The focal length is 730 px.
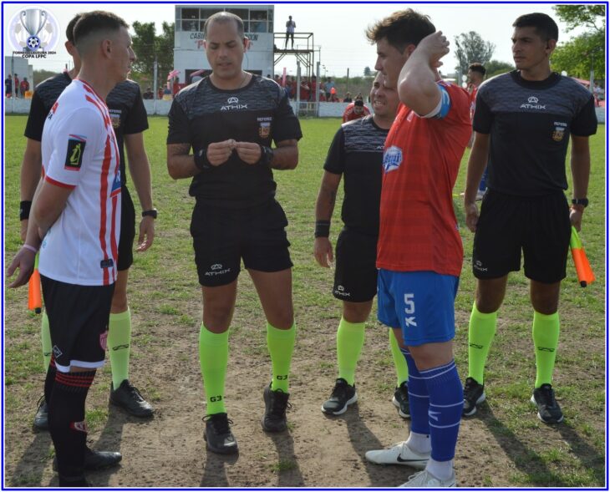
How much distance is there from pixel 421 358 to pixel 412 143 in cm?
105

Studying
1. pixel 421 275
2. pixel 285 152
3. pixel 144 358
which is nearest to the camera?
pixel 421 275

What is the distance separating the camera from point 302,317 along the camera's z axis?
654 centimetres

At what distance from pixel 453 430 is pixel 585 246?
6.44m

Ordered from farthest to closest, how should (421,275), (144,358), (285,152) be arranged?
(144,358) > (285,152) > (421,275)

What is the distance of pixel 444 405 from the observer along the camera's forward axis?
3.54 m

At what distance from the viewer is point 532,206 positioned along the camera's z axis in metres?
4.64

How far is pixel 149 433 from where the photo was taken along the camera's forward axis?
4.38 metres

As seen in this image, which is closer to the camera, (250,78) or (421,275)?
(421,275)

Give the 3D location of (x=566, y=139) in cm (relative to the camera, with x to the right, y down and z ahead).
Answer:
(169, -69, 470)

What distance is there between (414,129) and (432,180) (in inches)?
9.9

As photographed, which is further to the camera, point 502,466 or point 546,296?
point 546,296

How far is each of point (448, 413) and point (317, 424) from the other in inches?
48.3

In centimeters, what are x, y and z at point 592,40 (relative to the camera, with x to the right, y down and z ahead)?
(1834, -1314, 4638)

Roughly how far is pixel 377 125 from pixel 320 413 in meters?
1.89

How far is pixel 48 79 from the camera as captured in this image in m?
4.46

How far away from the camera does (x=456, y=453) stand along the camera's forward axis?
415cm

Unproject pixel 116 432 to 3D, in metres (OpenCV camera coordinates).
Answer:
(-1.14, 1.13, 4.39)

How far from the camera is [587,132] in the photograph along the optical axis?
15.5 feet

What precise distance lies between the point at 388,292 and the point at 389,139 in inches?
31.0

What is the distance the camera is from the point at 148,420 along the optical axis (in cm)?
455

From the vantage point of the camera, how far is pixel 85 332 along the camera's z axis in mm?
3488

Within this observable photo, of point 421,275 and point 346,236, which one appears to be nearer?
point 421,275
